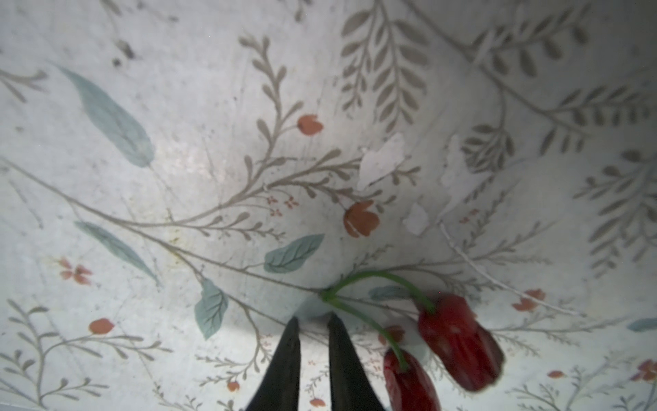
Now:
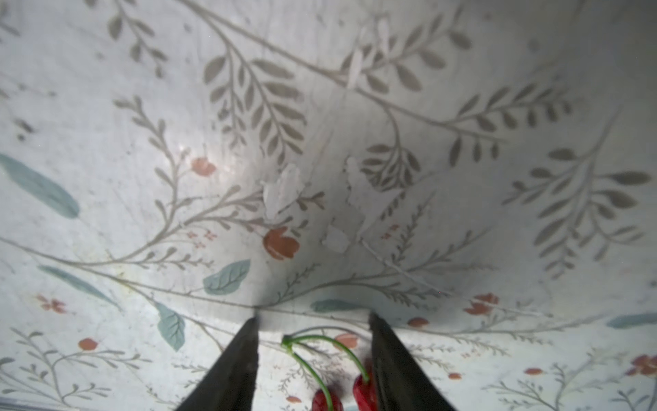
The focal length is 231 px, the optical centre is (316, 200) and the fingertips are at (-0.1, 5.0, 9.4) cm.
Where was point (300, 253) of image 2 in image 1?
[377, 231]
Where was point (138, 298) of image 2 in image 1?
[184, 271]
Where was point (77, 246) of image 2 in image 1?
[135, 201]
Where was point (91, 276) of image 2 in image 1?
[138, 240]
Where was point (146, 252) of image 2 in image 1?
[213, 216]
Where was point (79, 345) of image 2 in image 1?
[90, 327]
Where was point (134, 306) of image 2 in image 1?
[176, 280]
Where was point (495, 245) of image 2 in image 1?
[556, 238]
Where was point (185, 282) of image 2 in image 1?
[246, 255]
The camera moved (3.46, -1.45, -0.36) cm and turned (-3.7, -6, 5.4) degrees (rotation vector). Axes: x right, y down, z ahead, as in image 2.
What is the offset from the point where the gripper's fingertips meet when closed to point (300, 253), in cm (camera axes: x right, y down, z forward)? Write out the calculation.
Same point in image 1: (377, 231)
Lens distortion: small
Corrected for the turn = (377, 231) rotated by (3.7, 6, -5.4) degrees = (405, 210)
Disparity in x = 405 - 300 = 105 px
Pixels from centre = 405 - 316 = 89 px
Depth = (focal length × move right - pixels from centre × move ahead) / disparity = (231 × 3.46 - 89 × (-0.36)) / 105 = (799.26 - (-32.04)) / 105 = 831.3 / 105 = 7.9 cm
Right of the camera = (x - centre x) × depth / focal length = (300 - 316) × 7.9 / 231 = -0.5 cm
Down from the camera = (y - centre y) × depth / focal length = (253 - 200) × 7.9 / 231 = 1.8 cm
From the fingertips = (right, down, depth) - fingertips = (-0.5, 1.8, 7.9) - (-0.1, 5.0, 9.4) = (-0.4, -3.2, -1.5) cm
Would closing now pinch that exact spot? no
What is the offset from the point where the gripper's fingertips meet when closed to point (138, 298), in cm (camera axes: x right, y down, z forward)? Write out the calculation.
Same point in image 1: (184, 271)
Lens distortion: small
Corrected for the turn = (184, 271) rotated by (3.7, 6, -5.4) degrees = (222, 262)
Disparity in x = 222 - 138 = 84 px
Pixels from centre = 222 - 316 = -94 px
Depth = (focal length × move right - pixels from centre × move ahead) / disparity = (231 × 3.46 - (-94) × (-0.36)) / 84 = (799.26 - 33.84) / 84 = 765.42 / 84 = 9.1 cm
Right of the camera ≈ -7.1 cm
Down from the camera ≈ 3.6 cm
From the fingertips = (right, down, depth) - fingertips = (-7.1, 3.6, 9.1) - (-0.1, 5.0, 9.4) = (-7.0, -1.4, -0.3) cm
Would closing now pinch that exact spot? no
